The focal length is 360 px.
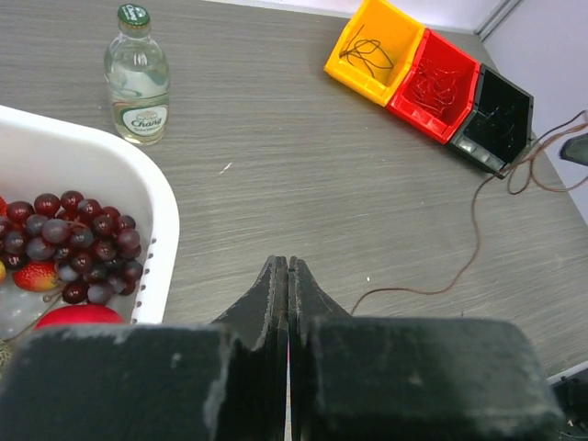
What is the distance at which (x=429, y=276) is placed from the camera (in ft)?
1.69

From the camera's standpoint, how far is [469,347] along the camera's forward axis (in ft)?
0.11

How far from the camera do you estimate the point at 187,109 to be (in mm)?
498

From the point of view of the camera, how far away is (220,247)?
433mm

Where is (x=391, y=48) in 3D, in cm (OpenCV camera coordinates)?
(18.6, -33.3, 68.5)

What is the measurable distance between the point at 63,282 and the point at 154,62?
9.06 inches

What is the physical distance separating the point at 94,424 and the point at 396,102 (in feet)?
2.06

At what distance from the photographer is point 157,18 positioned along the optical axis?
54.8 centimetres

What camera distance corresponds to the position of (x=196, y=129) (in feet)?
1.61

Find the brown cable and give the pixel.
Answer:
(432, 293)

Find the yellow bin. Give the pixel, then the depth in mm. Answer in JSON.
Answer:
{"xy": [366, 50], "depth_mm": 677}

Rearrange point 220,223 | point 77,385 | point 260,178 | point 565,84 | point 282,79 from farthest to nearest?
point 565,84 → point 282,79 → point 260,178 → point 220,223 → point 77,385

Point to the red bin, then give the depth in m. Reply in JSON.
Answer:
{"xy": [436, 87], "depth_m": 0.658}

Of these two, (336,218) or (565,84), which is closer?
(336,218)

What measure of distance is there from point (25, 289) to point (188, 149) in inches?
9.43

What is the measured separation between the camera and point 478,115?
667 mm

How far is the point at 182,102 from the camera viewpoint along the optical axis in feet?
1.64

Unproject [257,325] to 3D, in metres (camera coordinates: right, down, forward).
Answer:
(-0.008, 0.023, 0.080)

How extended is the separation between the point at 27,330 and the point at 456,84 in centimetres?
73.7

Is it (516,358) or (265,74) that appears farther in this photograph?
(265,74)
